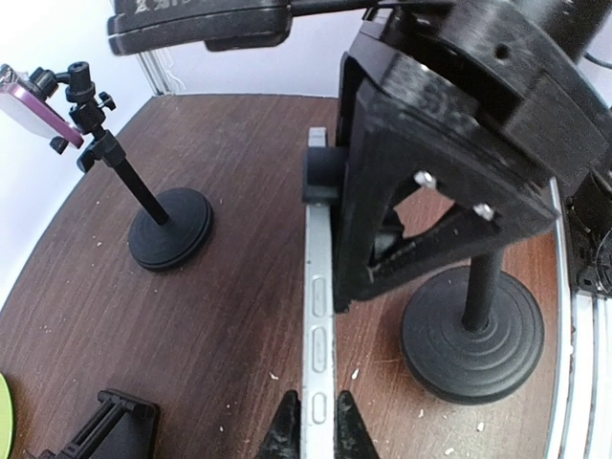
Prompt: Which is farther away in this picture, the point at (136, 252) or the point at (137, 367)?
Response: point at (136, 252)

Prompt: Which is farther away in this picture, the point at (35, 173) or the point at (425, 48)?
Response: point at (35, 173)

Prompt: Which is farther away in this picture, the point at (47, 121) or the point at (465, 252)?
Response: point at (47, 121)

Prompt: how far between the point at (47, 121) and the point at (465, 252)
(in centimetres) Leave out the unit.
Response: 23.3

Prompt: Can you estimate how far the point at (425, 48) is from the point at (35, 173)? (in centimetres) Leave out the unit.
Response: 58.7

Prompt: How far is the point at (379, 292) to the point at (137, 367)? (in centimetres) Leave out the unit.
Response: 27.6

